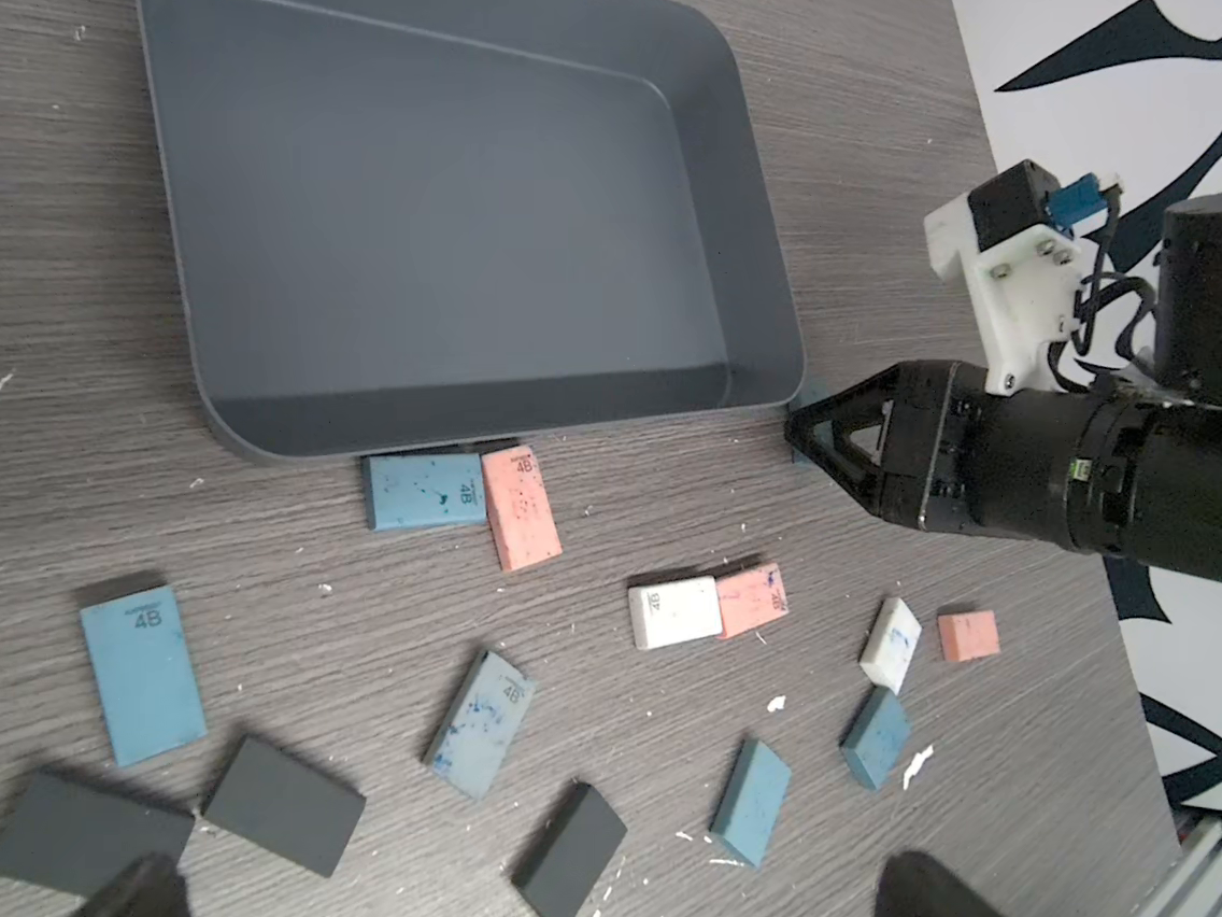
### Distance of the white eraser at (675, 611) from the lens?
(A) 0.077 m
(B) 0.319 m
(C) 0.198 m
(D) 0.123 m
B

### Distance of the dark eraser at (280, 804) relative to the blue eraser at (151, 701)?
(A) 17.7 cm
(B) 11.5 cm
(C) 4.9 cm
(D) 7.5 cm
C

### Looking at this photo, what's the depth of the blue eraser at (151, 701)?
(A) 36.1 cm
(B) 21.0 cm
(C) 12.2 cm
B

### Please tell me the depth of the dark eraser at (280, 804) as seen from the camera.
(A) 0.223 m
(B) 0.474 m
A

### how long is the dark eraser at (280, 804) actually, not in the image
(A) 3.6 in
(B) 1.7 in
B

